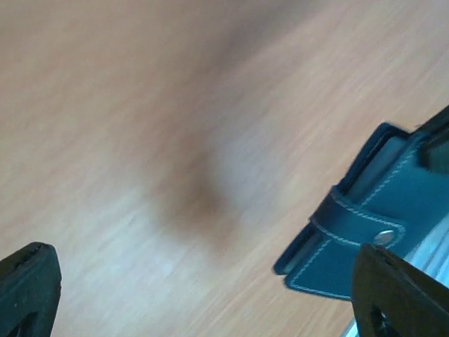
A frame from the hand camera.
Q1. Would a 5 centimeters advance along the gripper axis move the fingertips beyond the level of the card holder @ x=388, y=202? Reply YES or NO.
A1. NO

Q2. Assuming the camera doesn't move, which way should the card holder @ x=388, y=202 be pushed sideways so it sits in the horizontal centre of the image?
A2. left

